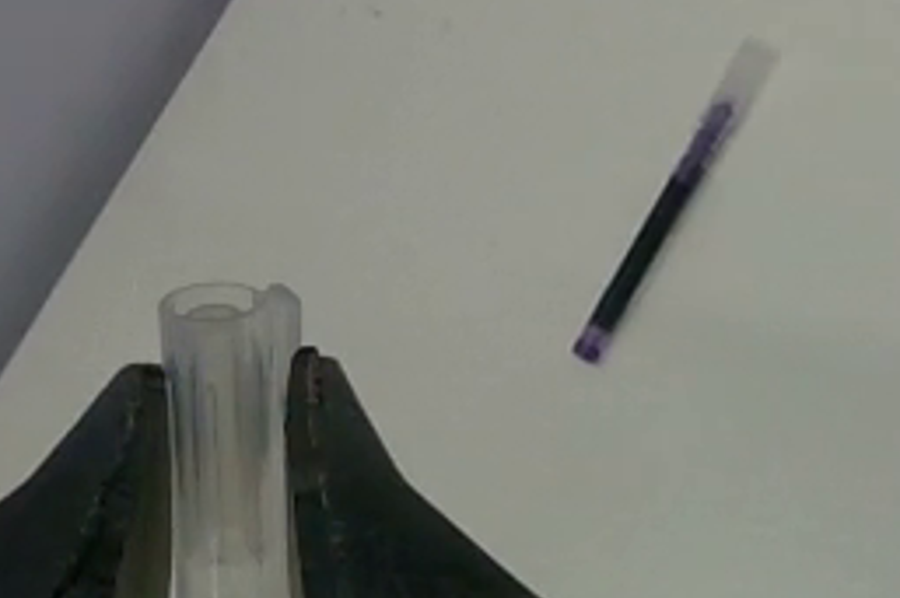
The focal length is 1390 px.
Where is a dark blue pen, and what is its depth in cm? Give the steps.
Position in the image: (670, 208)
Endpoints: (588, 360), (765, 42)
Size in pixels = sqrt((765 - 588)^2 + (360 - 42)^2) = 364 px
True size ≈ 14.1 cm
Depth = focal length * true size / size in pixels = 1390 * 14.1 / 364 = 53.8 cm
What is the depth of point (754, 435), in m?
0.436
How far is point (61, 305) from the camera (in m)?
0.733
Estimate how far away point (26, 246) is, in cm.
77.6
